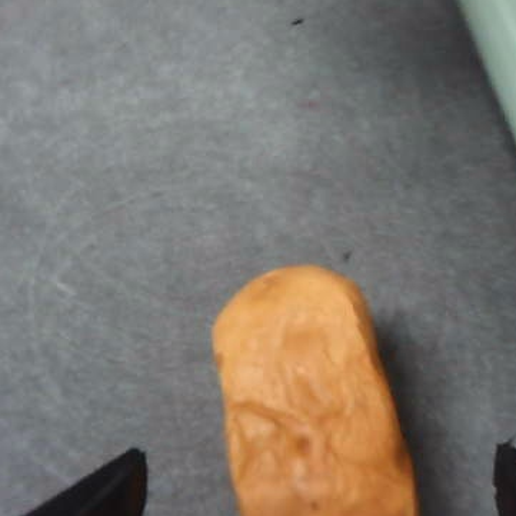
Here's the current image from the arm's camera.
* **the potato lateral position vs fingertips:** Left 1 mm
